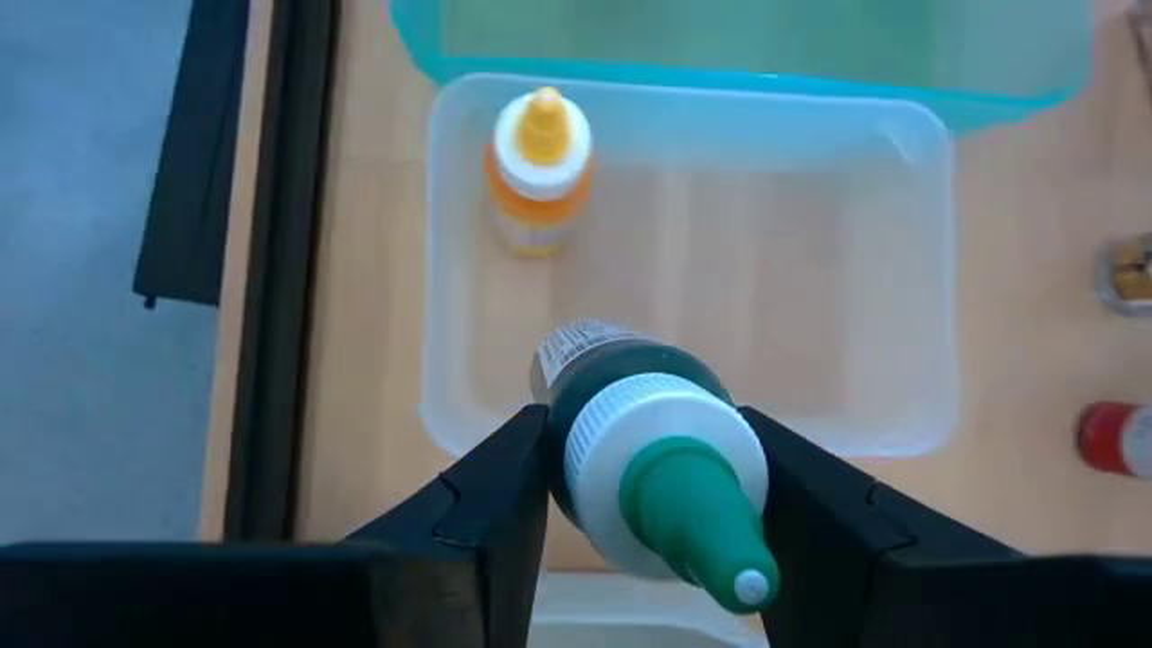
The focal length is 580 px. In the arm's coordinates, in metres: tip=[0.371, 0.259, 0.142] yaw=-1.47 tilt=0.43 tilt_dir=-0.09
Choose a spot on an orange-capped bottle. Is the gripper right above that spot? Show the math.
Orange-capped bottle: pixel (537, 159)
Where the gripper would land: (635, 431)
Gap right in the picture ≈ -0.018 m
Gap up in the picture ≈ 0.069 m
Picture right, in the arm's axes = (cos(yaw), sin(yaw)) = (cos(-1.47), sin(-1.47)) = (0.101, -0.995)
Picture up, in the arm's axes = (-sin(yaw), cos(yaw)) = (0.995, 0.101)
Move = gap right · picture right + gap up · picture up = -0.018 · (0.101, -0.995) + 0.069 · (0.995, 0.101) = (0.067, 0.025) m
New position = tip + move = (0.371, 0.259) + (0.067, 0.025) = (0.438, 0.284) m
Length of the move = √(0.067² + 0.025²) = 0.072 m
Lined up (within 0.02 m)? 0.072 ≥ 0.02, so no
